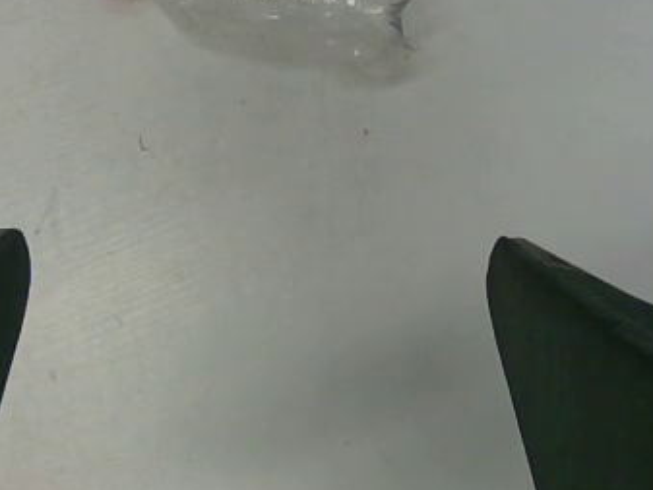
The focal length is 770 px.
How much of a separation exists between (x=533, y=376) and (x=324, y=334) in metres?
0.25

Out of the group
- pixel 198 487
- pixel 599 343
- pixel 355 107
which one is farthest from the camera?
pixel 355 107

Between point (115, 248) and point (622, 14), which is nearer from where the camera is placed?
point (115, 248)

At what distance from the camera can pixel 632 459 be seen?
0.10 meters

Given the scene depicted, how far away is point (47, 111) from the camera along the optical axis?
1.204 ft

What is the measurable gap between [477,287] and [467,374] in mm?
42

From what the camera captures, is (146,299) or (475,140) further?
(475,140)

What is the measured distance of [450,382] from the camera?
37.6cm

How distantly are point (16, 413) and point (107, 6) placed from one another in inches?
8.02

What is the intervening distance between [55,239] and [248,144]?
105 millimetres

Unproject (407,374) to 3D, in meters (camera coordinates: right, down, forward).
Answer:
(0.038, 0.060, 0.374)

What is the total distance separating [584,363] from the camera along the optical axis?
0.358 ft

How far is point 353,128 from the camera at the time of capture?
1.258 ft

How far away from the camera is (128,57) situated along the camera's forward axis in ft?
1.23

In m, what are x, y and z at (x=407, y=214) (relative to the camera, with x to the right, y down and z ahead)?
(0.040, -0.016, 0.382)

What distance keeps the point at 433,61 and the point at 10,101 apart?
21.6 cm

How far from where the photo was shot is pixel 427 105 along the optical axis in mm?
389

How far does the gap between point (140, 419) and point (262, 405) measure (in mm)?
57

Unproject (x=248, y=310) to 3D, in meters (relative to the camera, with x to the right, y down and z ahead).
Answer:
(-0.037, 0.031, 0.368)

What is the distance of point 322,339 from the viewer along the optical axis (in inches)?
14.60

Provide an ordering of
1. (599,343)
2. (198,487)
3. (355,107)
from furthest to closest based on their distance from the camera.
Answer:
1. (355,107)
2. (198,487)
3. (599,343)

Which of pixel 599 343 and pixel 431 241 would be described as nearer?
pixel 599 343

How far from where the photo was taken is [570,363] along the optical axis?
0.373 feet
